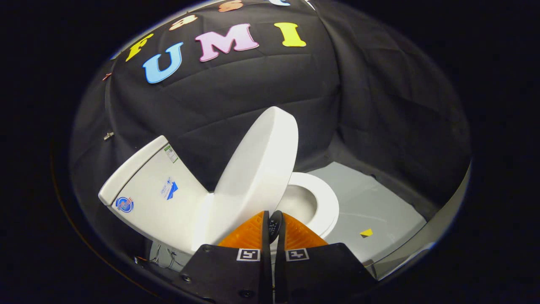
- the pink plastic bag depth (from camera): not visible
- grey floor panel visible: yes
